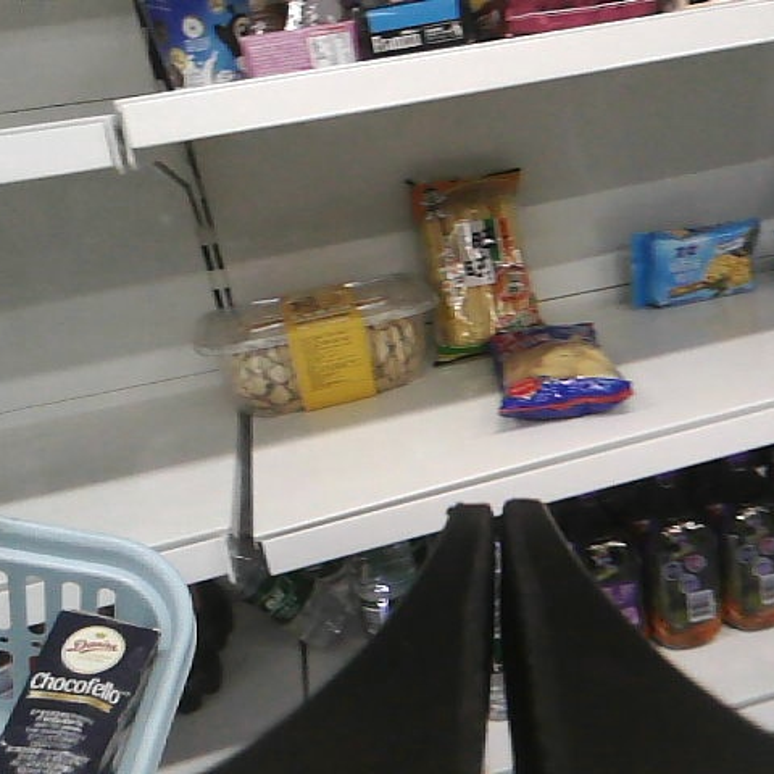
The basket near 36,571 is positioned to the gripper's left.
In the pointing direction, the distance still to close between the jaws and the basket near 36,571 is 22.5 cm.
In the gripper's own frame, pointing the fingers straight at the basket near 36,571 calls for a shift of 21.8 cm left and 16.5 cm down.
